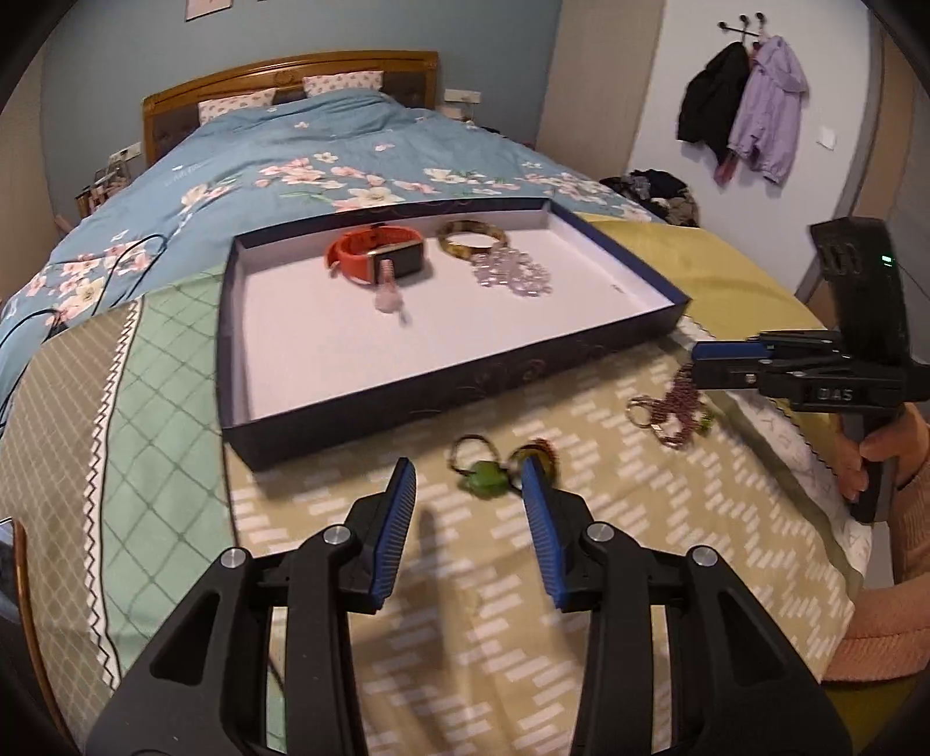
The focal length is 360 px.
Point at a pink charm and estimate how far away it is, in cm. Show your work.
Pixel: (389, 300)
Edge pixels: (389, 260), (389, 313)
Size in pixels = 313 - 260 = 53 px
Physical size ~ 3.3 cm
Distance from the camera = focal length * physical size / size in pixels = 360 * 3.3 / 53 = 22.4 cm
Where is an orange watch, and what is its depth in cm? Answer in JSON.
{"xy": [360, 261], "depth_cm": 22.0}
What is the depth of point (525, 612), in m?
0.110
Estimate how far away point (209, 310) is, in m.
0.201
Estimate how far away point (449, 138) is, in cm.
109.2
